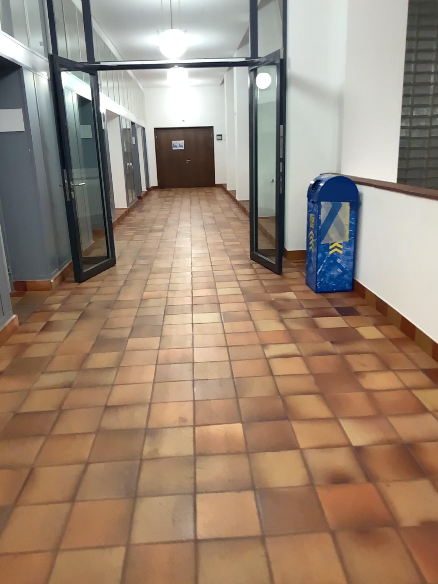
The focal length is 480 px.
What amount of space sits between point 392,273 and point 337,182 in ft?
3.49

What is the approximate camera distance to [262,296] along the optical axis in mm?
4543

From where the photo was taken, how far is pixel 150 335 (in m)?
3.70

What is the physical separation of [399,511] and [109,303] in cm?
319

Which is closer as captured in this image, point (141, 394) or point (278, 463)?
point (278, 463)

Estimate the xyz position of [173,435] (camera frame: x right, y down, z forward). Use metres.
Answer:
(-0.22, 0.75, 2.41)

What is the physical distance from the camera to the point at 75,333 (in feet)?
12.4

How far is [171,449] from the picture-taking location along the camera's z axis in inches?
90.7

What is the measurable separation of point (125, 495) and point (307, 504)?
2.45ft

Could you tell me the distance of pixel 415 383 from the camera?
2873 millimetres

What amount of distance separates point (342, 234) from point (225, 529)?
3196 mm

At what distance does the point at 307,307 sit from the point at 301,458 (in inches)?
84.3

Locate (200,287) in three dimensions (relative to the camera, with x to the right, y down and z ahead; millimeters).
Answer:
(-172, 19, 4820)

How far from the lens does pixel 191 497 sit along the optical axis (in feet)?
6.48

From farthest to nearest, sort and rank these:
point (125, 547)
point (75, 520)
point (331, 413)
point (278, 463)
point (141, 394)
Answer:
point (141, 394)
point (331, 413)
point (278, 463)
point (75, 520)
point (125, 547)

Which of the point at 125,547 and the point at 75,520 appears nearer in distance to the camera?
the point at 125,547

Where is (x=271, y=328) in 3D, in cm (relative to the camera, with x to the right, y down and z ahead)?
(42, 34, 378)

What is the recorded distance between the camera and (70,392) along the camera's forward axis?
2.88 metres

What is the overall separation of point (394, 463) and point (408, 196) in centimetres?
204

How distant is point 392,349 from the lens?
11.0 ft

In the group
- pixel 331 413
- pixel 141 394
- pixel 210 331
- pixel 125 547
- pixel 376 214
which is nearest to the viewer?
pixel 125 547

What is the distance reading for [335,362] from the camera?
315 centimetres

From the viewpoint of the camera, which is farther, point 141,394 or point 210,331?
point 210,331
